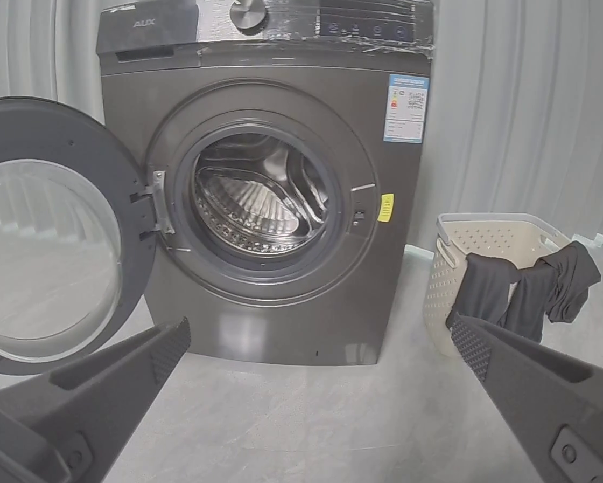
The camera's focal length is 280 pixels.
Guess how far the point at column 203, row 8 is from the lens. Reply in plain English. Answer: The point at column 203, row 8 appears at a camera distance of 33.2 cm.
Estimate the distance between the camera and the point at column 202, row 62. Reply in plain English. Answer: The point at column 202, row 62 has a depth from the camera of 37.8 cm.
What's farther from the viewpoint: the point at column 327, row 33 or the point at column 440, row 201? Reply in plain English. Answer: Depth comparison of the point at column 327, row 33 and the point at column 440, row 201: the farther is the point at column 440, row 201.
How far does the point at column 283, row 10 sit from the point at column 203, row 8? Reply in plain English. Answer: The straight-line distance between the point at column 203, row 8 and the point at column 283, row 10 is 13.3 cm.
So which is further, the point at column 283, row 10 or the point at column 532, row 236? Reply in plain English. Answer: Seen from the camera, of the point at column 283, row 10 and the point at column 532, row 236 the further one is the point at column 532, row 236.
